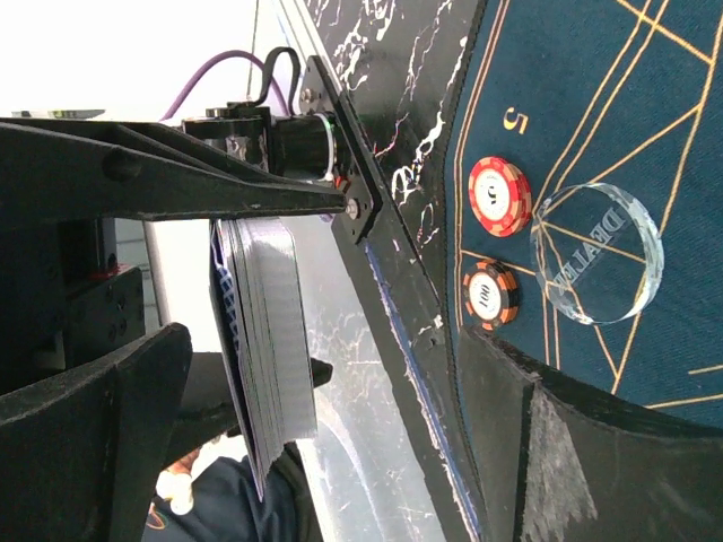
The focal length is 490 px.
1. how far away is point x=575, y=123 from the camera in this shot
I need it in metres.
0.223 m
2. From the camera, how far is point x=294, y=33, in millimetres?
555 mm
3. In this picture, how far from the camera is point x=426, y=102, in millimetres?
337 mm
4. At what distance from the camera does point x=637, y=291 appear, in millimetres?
205 mm
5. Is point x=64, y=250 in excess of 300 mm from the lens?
no
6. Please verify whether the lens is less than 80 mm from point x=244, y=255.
no
